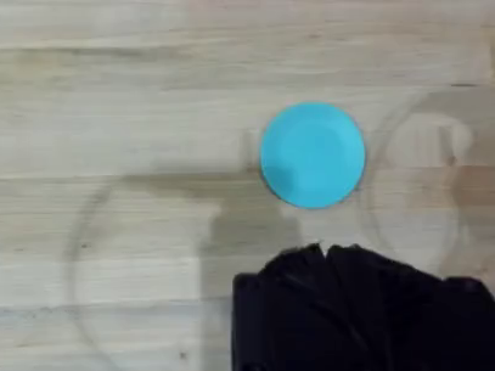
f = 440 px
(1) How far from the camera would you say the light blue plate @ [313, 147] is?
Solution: I'd say 19 in.
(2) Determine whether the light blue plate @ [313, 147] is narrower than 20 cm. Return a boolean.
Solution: True
